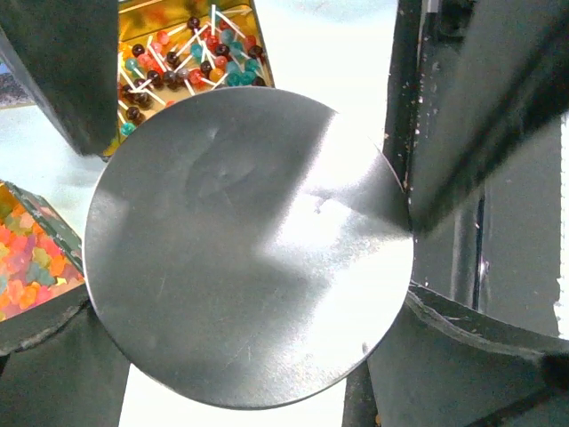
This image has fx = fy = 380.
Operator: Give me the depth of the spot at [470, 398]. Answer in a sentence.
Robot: The spot at [470, 398] sits about 6.8 centimeters away.
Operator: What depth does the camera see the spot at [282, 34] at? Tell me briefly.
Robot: 40.8 centimeters, roughly.
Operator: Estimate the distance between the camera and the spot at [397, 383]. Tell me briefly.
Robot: Depth: 10.2 centimeters.
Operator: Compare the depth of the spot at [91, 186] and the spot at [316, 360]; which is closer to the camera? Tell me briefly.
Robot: The spot at [316, 360], it seems.
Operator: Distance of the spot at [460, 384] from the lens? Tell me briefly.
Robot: 7.1 centimeters from the camera.
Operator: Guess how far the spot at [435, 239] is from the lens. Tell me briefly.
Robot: Estimated at 33.4 centimeters.
